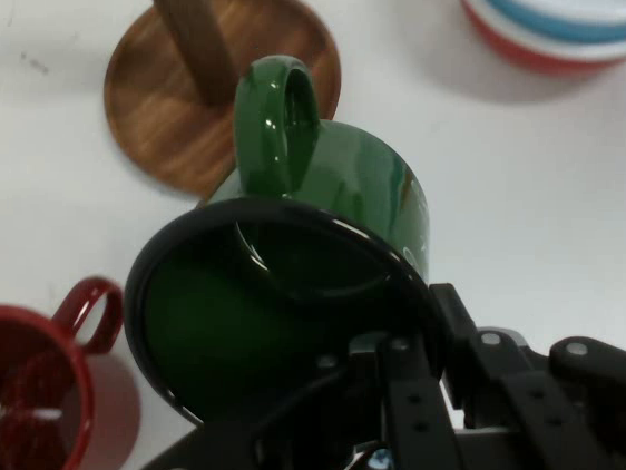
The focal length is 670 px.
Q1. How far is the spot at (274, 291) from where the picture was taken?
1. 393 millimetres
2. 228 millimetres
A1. 2. 228 millimetres

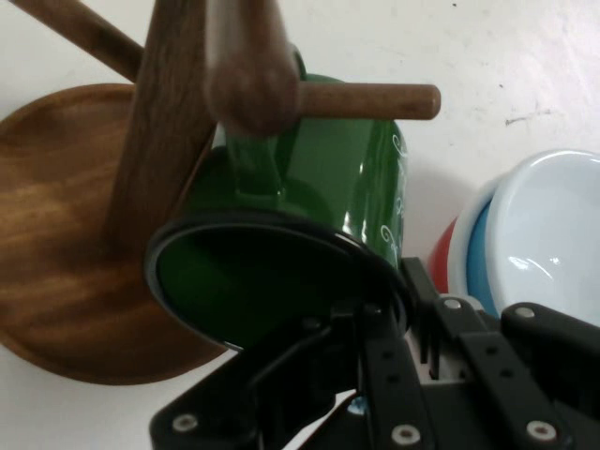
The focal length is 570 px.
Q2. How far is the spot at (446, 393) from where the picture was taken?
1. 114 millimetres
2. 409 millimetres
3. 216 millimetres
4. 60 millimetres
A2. 1. 114 millimetres

